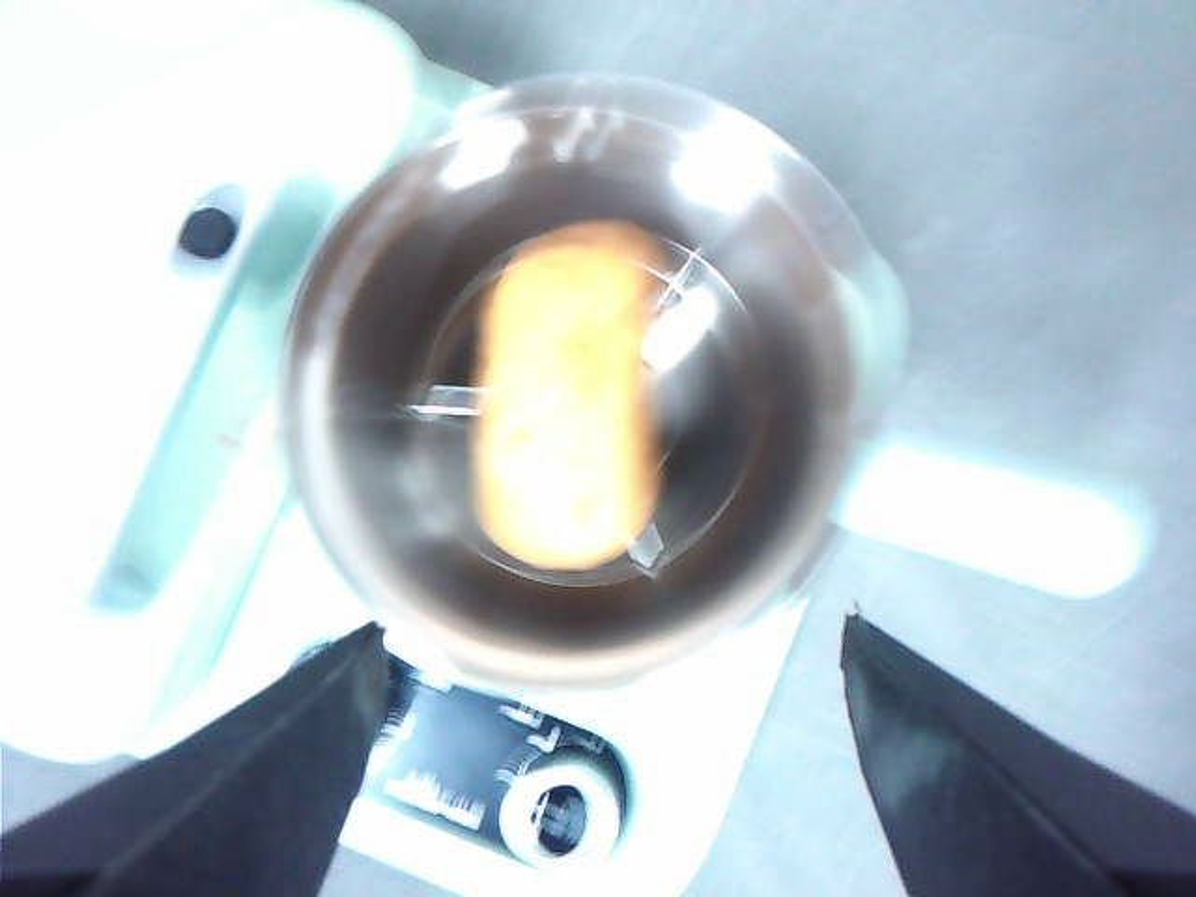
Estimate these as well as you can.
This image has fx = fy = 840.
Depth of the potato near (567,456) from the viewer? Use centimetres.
22.9 centimetres

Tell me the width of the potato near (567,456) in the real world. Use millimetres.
46 millimetres

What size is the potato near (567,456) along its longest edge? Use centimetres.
9.7 centimetres

